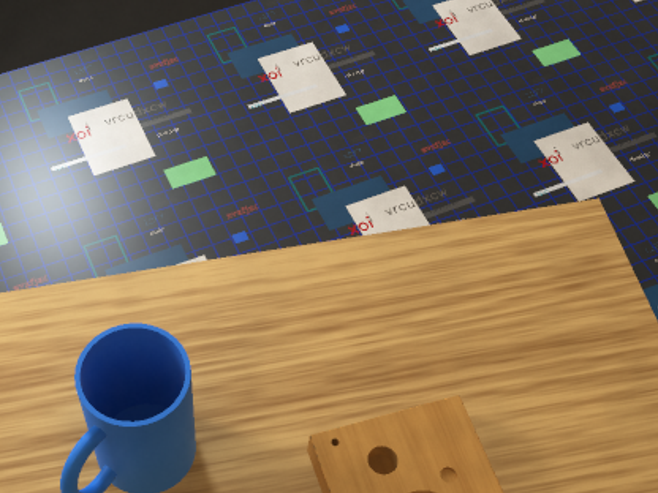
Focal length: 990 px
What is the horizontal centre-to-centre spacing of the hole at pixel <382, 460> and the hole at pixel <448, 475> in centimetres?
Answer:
approx. 4.1 cm
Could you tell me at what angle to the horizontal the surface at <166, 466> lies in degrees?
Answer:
approx. 90 degrees
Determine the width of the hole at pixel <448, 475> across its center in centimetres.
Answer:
approx. 1.0 cm
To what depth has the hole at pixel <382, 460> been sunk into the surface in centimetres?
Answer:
approx. 1.5 cm
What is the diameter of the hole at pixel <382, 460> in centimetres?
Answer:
approx. 1.9 cm
